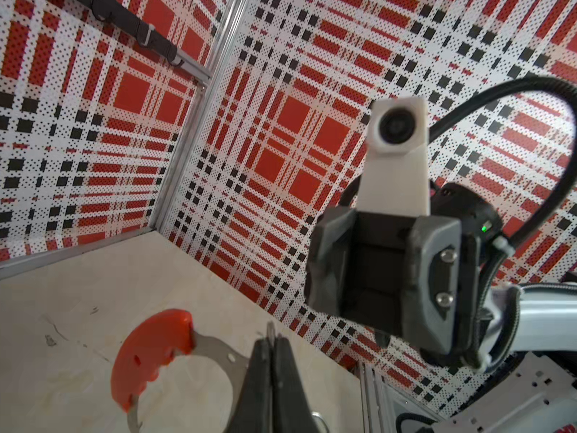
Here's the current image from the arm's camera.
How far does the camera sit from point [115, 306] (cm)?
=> Looks like 45.1 centimeters.
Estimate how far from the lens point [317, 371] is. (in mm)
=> 595 millimeters.
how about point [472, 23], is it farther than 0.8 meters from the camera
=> no
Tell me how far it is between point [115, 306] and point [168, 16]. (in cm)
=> Somewhere around 55.1 centimeters.
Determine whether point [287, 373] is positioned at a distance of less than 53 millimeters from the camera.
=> no
